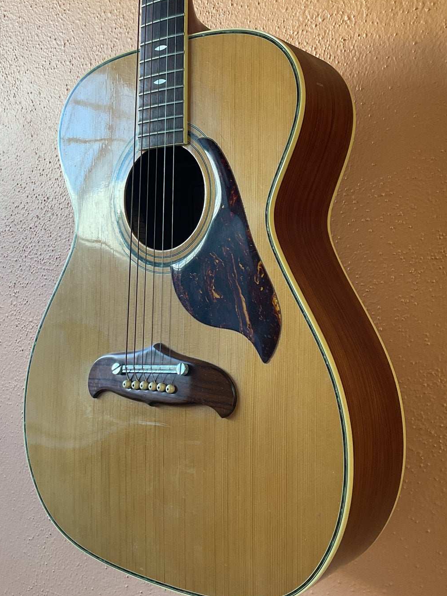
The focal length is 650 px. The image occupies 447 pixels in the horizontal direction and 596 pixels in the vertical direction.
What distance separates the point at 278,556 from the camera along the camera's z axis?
0.68 m

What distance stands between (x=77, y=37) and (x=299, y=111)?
73cm

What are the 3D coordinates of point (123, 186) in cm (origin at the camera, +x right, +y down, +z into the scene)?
(-13, -14, 83)

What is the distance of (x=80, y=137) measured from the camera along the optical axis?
898 millimetres

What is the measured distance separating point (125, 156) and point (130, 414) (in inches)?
12.8

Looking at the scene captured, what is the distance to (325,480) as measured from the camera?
653 mm

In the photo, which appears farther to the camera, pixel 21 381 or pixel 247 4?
pixel 21 381

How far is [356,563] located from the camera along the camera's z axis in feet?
3.08

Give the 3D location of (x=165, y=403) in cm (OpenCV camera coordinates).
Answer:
(-7, 12, 75)

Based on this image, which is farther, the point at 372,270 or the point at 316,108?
the point at 372,270

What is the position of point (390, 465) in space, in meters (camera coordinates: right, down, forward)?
(0.18, 0.18, 0.72)

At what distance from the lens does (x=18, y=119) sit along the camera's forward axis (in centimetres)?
134

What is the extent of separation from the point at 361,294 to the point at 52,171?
70 cm

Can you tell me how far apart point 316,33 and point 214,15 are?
20 centimetres

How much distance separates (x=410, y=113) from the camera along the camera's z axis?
0.86 metres

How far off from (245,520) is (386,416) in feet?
0.61

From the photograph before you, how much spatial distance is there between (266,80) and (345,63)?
10.0 inches

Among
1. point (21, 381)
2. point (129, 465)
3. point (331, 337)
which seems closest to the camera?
point (331, 337)

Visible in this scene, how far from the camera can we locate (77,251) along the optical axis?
34.7 inches

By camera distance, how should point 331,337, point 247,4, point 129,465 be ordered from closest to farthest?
point 331,337 < point 129,465 < point 247,4

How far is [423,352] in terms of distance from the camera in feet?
2.84

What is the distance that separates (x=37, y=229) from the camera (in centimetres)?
131

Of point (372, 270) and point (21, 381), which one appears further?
point (21, 381)
